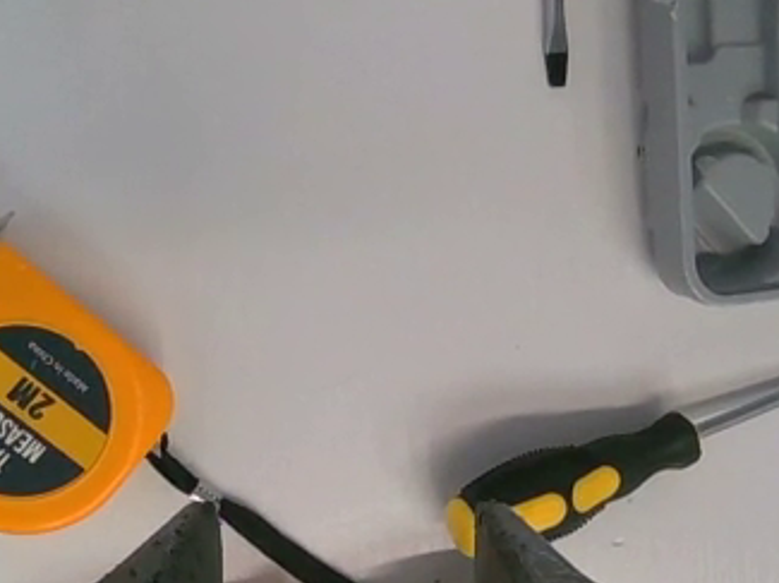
Operator: If the robot shifts sideways to the camera's left, does it go away from or toward the black-and-orange screwdriver seen at (557, 488)?
Robot: away from
Operator: In standard image pixel coordinates, would the check x(the black-and-orange screwdriver seen at (557, 488)) < x(the tape measure seen at (25, 411)) pass?
Robot: no
Operator: If a pan meant to centre the tape measure seen at (25, 411) went the wrong way, which edge of the view would the tape measure seen at (25, 411) drift toward, left or right?
Robot: left
